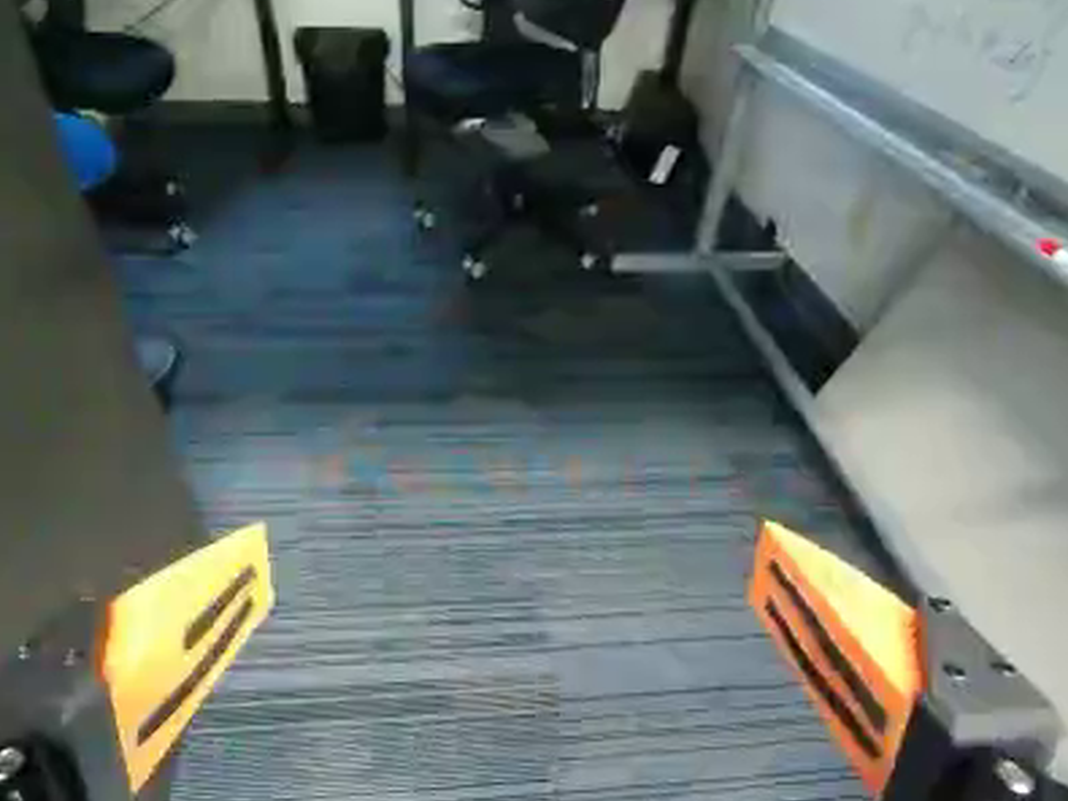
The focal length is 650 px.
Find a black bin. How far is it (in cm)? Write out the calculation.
Pixel: (344, 58)
Opposite edges: (306, 85), (385, 85)
Span in the image = 385 - 306 = 79 px
True span ~ 31.3 cm
Distance from the camera = focal length * true span / span in the image = 650 * 31.3 / 79 = 257.5 cm
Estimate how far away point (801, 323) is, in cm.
180.4
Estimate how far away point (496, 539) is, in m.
1.221
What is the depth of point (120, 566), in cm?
75.2
